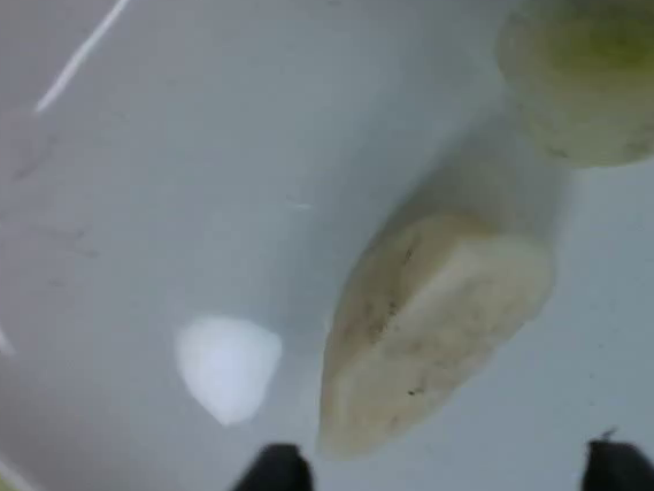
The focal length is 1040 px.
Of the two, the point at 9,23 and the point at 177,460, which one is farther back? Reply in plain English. Of the pair the point at 9,23 and the point at 177,460, the one farther out is the point at 177,460.
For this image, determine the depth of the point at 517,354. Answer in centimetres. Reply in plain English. Seen from the camera, the point at 517,354 lies at a depth of 21.0 cm.
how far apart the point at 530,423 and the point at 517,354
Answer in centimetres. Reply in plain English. The 3D distance between the point at 530,423 and the point at 517,354 comes to 1.7 cm.
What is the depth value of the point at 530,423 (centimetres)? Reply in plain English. The point at 530,423 appears at a camera distance of 21.6 cm.
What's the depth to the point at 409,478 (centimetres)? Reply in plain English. The camera sees the point at 409,478 at a depth of 21.9 cm.
